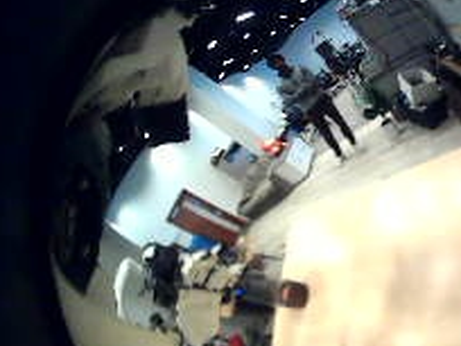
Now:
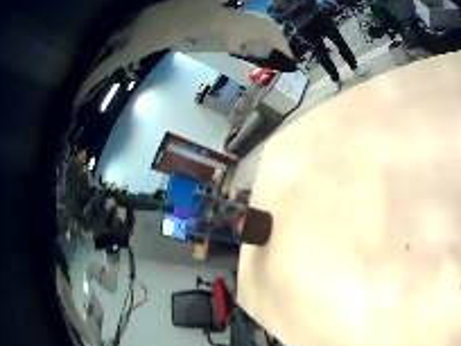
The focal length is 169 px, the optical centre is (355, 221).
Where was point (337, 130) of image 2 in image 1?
[354, 227]
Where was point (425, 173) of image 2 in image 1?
[411, 261]
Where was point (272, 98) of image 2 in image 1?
[283, 170]
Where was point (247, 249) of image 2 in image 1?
[283, 311]
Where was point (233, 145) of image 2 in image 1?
[247, 209]
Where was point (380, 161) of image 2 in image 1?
[384, 253]
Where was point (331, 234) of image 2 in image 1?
[357, 300]
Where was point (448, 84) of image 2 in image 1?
[423, 196]
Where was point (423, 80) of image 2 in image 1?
[408, 192]
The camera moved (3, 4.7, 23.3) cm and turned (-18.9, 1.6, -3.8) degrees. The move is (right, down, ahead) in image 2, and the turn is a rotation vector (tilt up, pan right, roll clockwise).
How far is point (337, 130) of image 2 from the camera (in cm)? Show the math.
Same point in image 1: (354, 227)
Lens distortion: too large to triangulate
Depth by eye ≈ 42.4 cm
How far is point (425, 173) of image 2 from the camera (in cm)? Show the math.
Same point in image 1: (411, 261)
Lens distortion: too large to triangulate
Depth by eye ≈ 26.6 cm
